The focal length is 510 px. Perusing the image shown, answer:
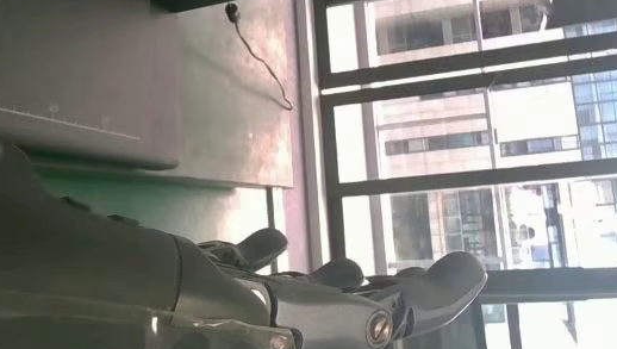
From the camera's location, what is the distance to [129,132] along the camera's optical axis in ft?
1.38

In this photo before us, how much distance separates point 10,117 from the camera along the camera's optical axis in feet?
1.05

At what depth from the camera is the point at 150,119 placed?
448 millimetres

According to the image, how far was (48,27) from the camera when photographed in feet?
1.14

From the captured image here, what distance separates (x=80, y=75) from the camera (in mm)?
374

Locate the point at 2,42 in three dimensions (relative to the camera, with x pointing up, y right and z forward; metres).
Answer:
(0.081, -0.185, 0.317)

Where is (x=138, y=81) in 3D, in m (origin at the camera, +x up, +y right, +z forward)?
(0.079, -0.142, 0.437)

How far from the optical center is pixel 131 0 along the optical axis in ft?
1.42

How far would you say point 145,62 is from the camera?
44.8 centimetres

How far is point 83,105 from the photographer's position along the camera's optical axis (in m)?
0.38

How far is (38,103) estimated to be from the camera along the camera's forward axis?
0.34m
